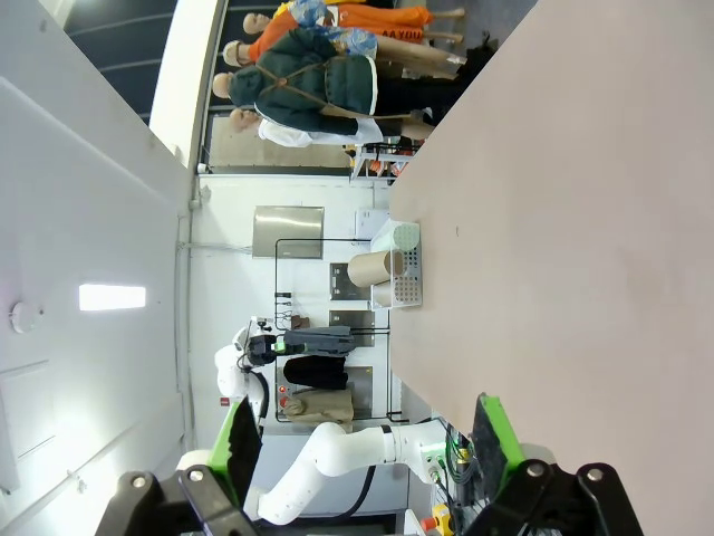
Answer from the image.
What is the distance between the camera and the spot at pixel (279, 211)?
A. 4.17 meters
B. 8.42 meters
A.
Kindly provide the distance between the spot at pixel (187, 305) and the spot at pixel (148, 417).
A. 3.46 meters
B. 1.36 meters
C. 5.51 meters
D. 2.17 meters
B.
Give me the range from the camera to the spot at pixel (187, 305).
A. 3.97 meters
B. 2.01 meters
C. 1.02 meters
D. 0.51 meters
A.
